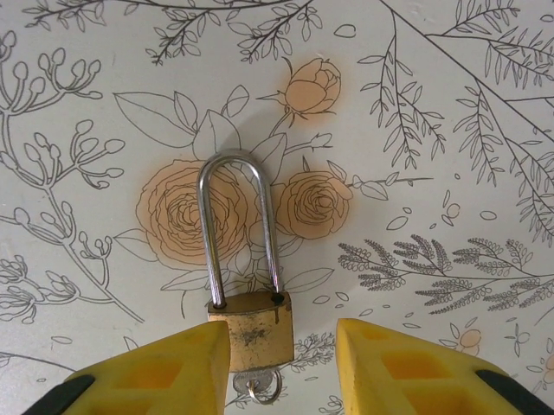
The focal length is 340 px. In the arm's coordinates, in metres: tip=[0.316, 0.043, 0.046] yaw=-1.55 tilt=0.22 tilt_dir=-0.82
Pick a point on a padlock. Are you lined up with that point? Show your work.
Padlock: at (253, 332)
Where the gripper would land: (266, 275)
Gap right in the picture ≈ -0.006 m
Gap up in the picture ≈ -0.016 m
Picture right, in the arm's axes = (cos(yaw), sin(yaw)) = (cos(-1.55), sin(-1.55)) = (0.021, -1.000)
Picture up, in the arm's axes = (-sin(yaw), cos(yaw)) = (1.000, 0.021)
Move = gap right · picture right + gap up · picture up = -0.006 · (0.021, -1.000) + (-0.016) · (1.000, 0.021) = (-0.016, 0.006) m
New position = tip + move = (0.316, 0.043) + (-0.016, 0.006) = (0.300, 0.049) m
Distance to move = √((-0.016)² + 0.006²) = 0.017 m
Lined up (within 0.02 m)? 0.017 < 0.02, so yes
